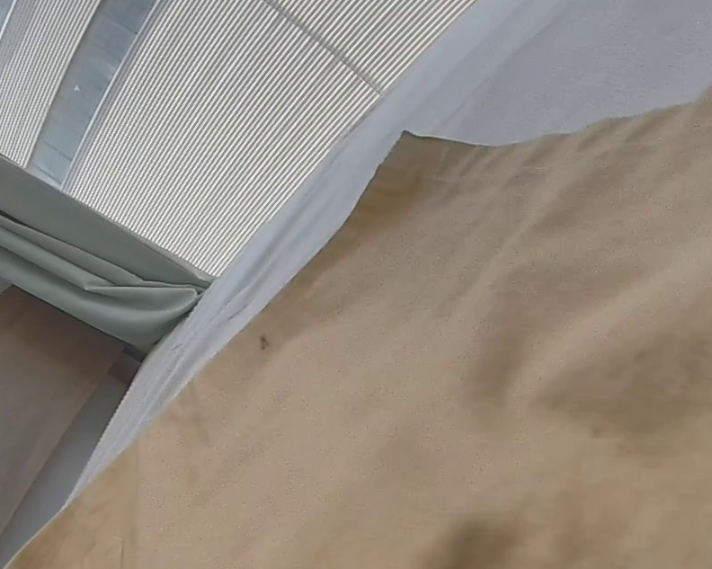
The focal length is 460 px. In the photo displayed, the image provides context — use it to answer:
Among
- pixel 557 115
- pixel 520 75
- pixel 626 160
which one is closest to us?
pixel 626 160

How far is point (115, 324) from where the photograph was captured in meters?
1.098

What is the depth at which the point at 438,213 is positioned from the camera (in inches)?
7.85

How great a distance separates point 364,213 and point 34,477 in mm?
989

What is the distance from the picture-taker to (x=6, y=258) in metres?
1.037

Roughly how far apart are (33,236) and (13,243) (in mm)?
57

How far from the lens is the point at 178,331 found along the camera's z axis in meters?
1.062

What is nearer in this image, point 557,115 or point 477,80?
point 557,115

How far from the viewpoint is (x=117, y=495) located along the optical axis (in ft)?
0.701

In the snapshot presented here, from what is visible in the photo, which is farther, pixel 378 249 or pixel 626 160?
pixel 378 249

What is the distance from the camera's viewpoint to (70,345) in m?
1.126

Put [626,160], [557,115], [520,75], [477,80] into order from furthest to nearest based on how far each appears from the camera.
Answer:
[477,80] → [520,75] → [557,115] → [626,160]

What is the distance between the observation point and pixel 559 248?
0.395 feet

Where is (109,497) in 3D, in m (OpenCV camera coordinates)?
(-0.139, 0.115, 0.219)

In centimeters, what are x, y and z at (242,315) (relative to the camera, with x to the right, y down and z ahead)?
(-11.6, 2.9, 47.8)

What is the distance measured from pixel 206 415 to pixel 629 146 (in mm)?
204

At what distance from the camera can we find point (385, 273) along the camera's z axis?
7.79 inches

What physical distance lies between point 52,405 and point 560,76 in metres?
1.172

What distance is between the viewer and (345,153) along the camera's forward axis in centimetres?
70.7

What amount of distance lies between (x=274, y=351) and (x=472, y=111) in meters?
0.196

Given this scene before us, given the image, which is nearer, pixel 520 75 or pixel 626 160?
pixel 626 160

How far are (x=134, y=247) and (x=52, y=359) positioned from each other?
369 mm

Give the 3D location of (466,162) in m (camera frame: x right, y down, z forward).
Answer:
(0.048, -0.053, 0.211)
